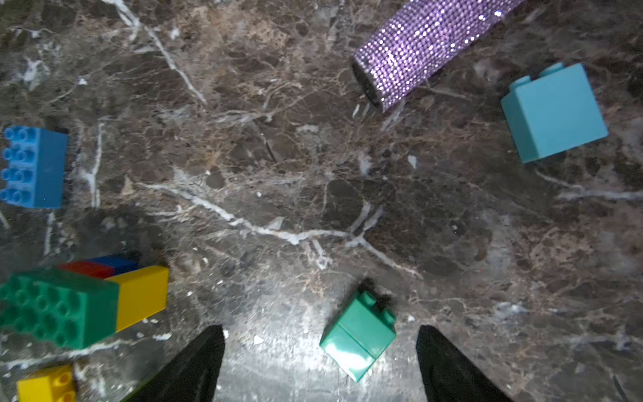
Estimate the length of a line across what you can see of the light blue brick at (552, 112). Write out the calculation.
Real size ≈ 4.0 cm
Opposite edges: (539, 77), (566, 150)
Size in pixels = sqrt((566 - 539)^2 + (150 - 77)^2) = 78 px
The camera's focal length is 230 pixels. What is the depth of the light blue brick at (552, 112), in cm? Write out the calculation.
Distance = focal length * real size / size in pixels = 230 * 4.0 / 78 = 11.8 cm
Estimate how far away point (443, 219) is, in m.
0.15
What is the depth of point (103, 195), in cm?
19.9
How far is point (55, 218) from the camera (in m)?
0.21
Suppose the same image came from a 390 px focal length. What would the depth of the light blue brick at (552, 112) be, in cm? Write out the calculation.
Distance = focal length * real size / size in pixels = 390 * 4.0 / 78 = 20.0 cm
